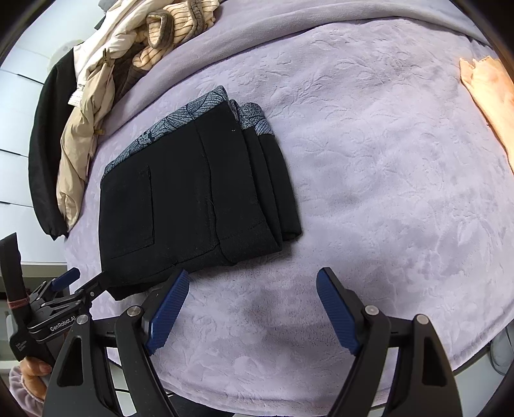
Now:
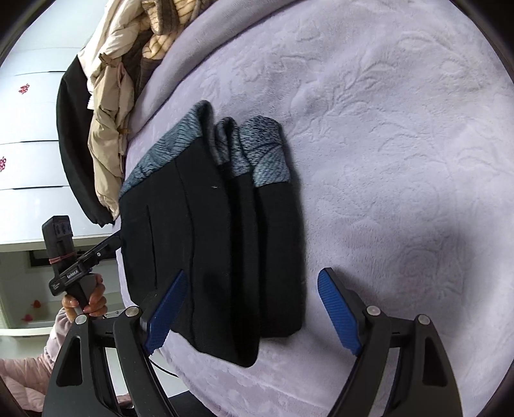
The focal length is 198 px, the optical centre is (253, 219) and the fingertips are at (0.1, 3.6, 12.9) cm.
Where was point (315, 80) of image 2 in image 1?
[285, 86]
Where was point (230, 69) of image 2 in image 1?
[226, 77]
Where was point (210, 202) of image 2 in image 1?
[229, 143]
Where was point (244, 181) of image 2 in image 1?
[250, 131]
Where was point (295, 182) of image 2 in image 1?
[277, 139]
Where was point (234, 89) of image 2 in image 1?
[231, 89]
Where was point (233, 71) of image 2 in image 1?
[229, 78]
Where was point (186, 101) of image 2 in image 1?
[180, 100]
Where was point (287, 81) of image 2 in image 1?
[268, 86]
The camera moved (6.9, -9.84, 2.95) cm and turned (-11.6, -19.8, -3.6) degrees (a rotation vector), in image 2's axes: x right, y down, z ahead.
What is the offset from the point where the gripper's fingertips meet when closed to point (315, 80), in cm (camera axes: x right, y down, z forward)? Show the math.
In image 1: (285, 86)
Lens distortion: too large to triangulate
Depth ≈ 11.2 cm
Right of the camera ≈ 4.4 cm
Down from the camera ≈ -10.0 cm
From the fingertips = (right, down, depth) - fingertips = (4.4, -10.0, 11.2) - (0.1, 3.6, 12.9) = (4.3, -13.6, -1.7) cm
Between the fingers? no
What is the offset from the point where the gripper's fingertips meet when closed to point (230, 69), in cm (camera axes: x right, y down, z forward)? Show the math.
In image 1: (226, 77)
Lens distortion: large, but it has little effect on this depth
Corrected for the turn = (226, 77) rotated by (11.6, 19.8, 3.6) degrees = (310, 1)
Shift in x = 310 - 230 = 80 px
Pixels from centre = 310 - 253 = 57 px
Depth = (focal length × move right - pixels from centre × move ahead) / shift = (198 × 6.9 - 57 × 2.95) / 80 = (1366.2 - 168.15) / 80 = 1198.05 / 80 = 15.0 cm
Right of the camera ≈ -2.3 cm
Down from the camera ≈ -14.6 cm
From the fingertips = (right, down, depth) - fingertips = (-2.3, -14.6, 15.0) - (0.1, 3.6, 12.9) = (-2.4, -18.2, 2.1) cm
Between the fingers? no
